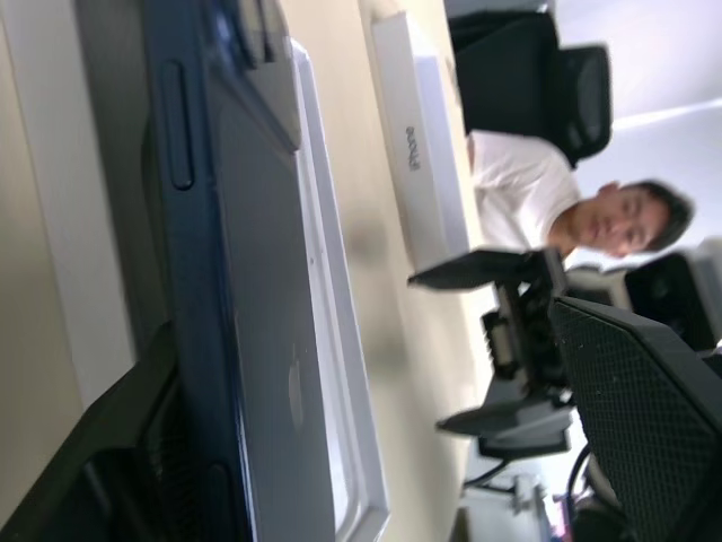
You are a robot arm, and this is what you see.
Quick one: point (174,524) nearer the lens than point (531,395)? yes
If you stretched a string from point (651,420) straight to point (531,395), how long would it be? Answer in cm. around 15.0 centimetres
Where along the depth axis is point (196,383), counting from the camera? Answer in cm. around 6.2 centimetres
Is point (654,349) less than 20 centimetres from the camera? yes
